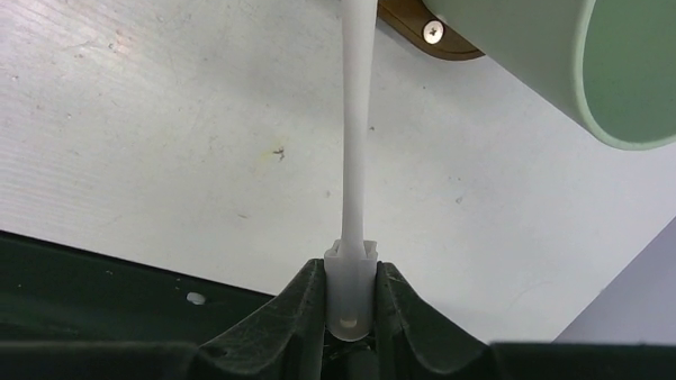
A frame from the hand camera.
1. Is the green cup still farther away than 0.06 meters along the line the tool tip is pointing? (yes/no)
yes
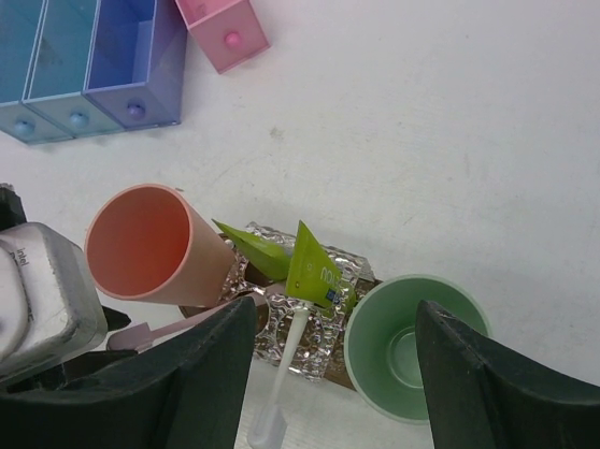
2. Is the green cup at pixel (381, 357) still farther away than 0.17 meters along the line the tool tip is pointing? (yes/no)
no
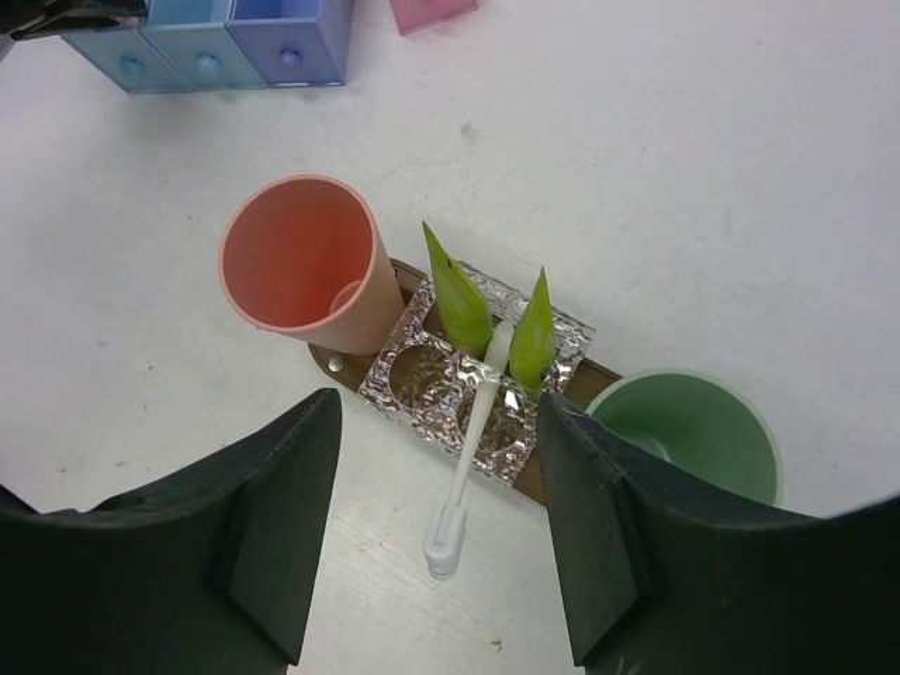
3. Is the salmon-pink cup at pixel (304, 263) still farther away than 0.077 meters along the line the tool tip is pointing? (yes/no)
yes
